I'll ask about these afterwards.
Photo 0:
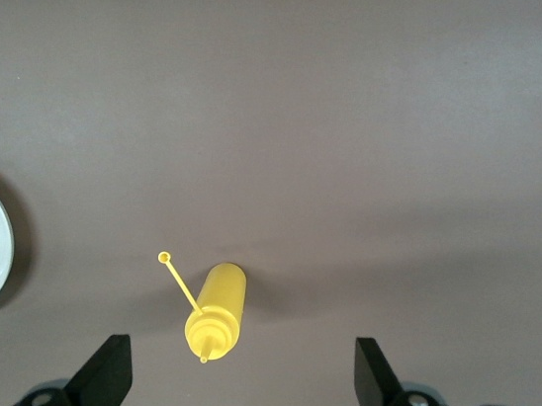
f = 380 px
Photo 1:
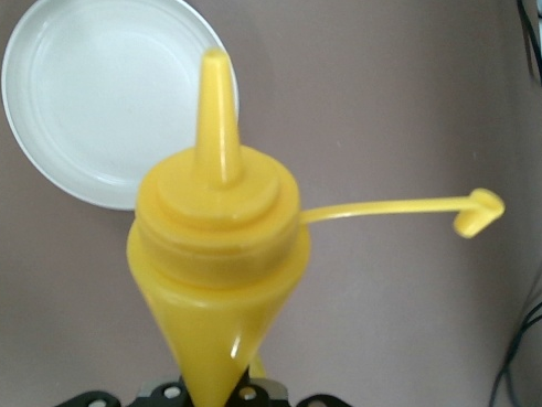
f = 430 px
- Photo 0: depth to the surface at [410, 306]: 474 mm
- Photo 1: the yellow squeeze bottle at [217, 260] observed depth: 90 mm
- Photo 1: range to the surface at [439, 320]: 562 mm
